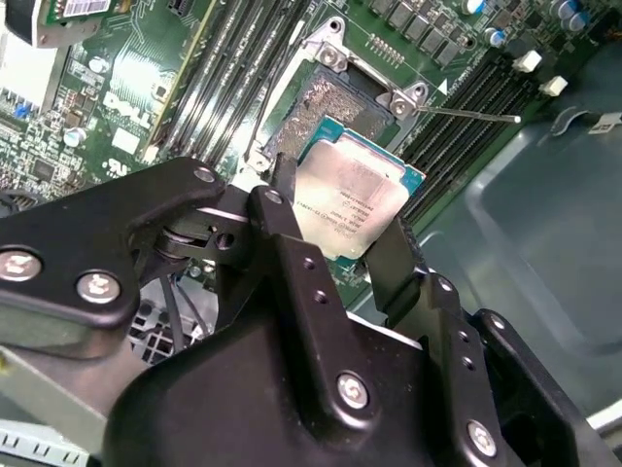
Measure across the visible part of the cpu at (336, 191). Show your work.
True span ≈ 4.3 cm
Edge pixels: (297, 167), (388, 223)
Span in the image = √((388 − 297)² + (223 − 167)²) = 107 px
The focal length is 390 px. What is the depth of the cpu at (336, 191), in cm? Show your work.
Depth = focal length × true span ÷ span in the image = 390 × 4.3 ÷ 107 = 15.7 cm
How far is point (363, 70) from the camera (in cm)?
19.9
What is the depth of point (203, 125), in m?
0.214
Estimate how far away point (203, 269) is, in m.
0.275
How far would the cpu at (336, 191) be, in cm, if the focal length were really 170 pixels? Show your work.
Depth = focal length × true span ÷ span in the image = 170 × 4.3 ÷ 107 = 6.8 cm
